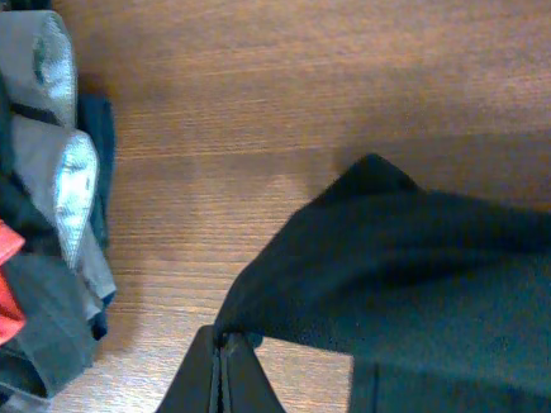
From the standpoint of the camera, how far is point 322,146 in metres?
0.253

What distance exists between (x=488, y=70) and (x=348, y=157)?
0.088 meters

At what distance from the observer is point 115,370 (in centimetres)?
27.8

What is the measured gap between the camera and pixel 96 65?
269 millimetres

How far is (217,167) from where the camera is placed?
262 millimetres

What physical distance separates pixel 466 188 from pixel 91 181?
0.716ft

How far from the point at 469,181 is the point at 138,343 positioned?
0.231 m

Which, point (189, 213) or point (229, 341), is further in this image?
point (189, 213)

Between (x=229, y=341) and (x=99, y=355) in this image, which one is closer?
(x=229, y=341)

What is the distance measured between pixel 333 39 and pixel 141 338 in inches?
9.04

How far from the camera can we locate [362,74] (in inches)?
9.77

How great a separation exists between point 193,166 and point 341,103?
0.327 ft

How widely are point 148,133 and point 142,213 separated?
0.054 m

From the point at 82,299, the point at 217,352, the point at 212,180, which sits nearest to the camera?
the point at 217,352

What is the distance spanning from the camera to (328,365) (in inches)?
10.18

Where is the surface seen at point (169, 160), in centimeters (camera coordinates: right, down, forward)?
(-7.1, -3.1, 26.6)

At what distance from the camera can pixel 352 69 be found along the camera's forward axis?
24.9cm

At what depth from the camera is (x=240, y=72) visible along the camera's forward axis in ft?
0.843

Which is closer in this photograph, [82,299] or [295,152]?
[82,299]

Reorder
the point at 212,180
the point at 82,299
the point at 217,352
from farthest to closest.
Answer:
the point at 212,180, the point at 82,299, the point at 217,352

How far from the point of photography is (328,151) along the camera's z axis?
25.3 centimetres

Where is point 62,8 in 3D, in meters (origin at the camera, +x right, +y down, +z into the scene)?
(-0.150, -0.140, 0.270)

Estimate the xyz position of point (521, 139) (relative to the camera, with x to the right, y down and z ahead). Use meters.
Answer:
(0.133, -0.036, 0.240)
